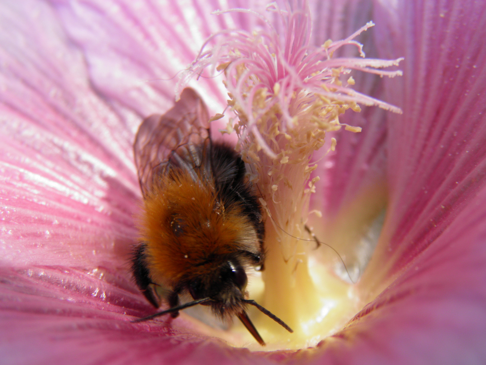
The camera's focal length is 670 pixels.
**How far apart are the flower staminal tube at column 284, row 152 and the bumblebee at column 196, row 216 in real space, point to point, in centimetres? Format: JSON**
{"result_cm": 0.8}

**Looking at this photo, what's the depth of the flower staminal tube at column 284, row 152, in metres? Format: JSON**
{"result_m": 0.043}

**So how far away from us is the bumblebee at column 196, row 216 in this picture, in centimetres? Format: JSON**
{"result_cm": 3.8}

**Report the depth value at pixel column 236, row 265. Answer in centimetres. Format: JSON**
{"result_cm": 3.9}

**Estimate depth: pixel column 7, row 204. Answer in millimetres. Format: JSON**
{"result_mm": 45}

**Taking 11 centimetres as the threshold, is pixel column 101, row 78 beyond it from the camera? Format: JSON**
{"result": false}

